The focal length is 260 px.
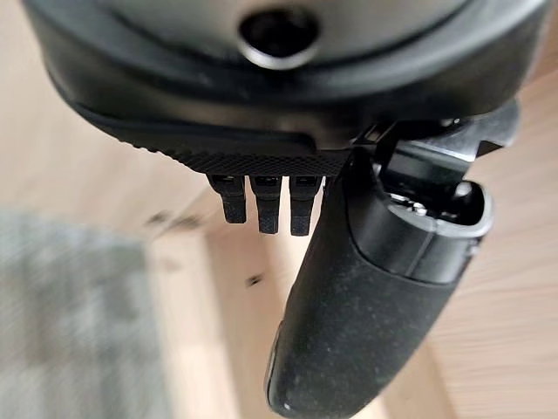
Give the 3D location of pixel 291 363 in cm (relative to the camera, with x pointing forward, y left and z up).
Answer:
(8.4, 0.0, -4.6)

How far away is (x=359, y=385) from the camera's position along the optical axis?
8.0 centimetres

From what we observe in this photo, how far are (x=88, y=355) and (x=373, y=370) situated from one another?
63.8 cm

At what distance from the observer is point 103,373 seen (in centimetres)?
51.1

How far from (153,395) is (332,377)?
64.3 cm

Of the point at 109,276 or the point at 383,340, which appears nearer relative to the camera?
the point at 383,340

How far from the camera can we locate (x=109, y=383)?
51.1cm

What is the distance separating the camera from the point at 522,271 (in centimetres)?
44.4

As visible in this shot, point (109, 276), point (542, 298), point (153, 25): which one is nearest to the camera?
point (153, 25)

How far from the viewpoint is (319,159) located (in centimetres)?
8.0

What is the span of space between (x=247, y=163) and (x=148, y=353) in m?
0.645

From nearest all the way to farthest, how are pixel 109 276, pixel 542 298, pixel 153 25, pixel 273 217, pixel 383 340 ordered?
1. pixel 153 25
2. pixel 383 340
3. pixel 273 217
4. pixel 542 298
5. pixel 109 276

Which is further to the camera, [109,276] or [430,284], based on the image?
[109,276]

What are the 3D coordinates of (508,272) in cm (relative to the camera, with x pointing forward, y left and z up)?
(45.6, -37.6, -9.2)

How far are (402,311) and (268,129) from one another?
5.3 centimetres

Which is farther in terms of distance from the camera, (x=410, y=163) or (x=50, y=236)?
(x=50, y=236)

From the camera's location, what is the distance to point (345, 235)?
62mm

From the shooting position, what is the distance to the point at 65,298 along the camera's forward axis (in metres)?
0.515

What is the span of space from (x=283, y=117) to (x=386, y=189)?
0.031m

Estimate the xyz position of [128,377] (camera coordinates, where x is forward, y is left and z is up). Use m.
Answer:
(0.534, 0.331, -0.321)

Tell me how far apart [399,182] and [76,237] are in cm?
70.0

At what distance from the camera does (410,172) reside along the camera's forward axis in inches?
2.40

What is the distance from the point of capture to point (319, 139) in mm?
57
